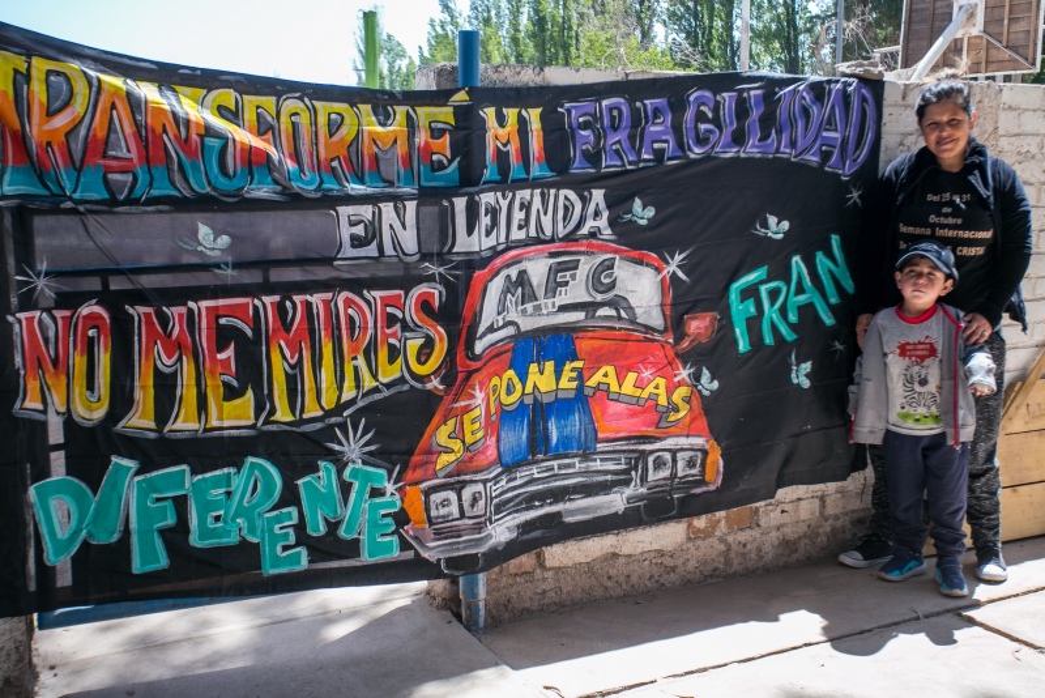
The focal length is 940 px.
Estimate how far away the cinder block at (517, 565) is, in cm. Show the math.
Opposite edges: (502, 571), (538, 559)
Physical span ≈ 16.6 cm
Apparent span = √((538 − 502)² + (571 − 559)²) = 38 px
Depth = focal length × physical span / apparent span = 940 × 16.6 / 38 = 410.6 cm
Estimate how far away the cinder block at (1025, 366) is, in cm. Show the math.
Opposite edges: (1044, 345), (1006, 385)
Physical span ≈ 30.4 cm
Apparent span = √((1044 − 1006)² + (385 − 345)²) = 55 px
Depth = focal length × physical span / apparent span = 940 × 30.4 / 55 = 519.6 cm
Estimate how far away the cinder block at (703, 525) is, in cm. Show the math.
Opposite edges: (686, 529), (722, 523)
Physical span ≈ 17.5 cm
Apparent span = √((722 − 686)² + (529 − 523)²) = 36 px
Depth = focal length × physical span / apparent span = 940 × 17.5 / 36 = 456.9 cm
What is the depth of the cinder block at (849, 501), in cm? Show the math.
Opposite edges: (822, 503), (870, 504)
Physical span ≈ 25.1 cm
Apparent span = √((870 − 822)² + (504 − 503)²) = 48 px
Depth = focal length × physical span / apparent span = 940 × 25.1 / 48 = 491.5 cm
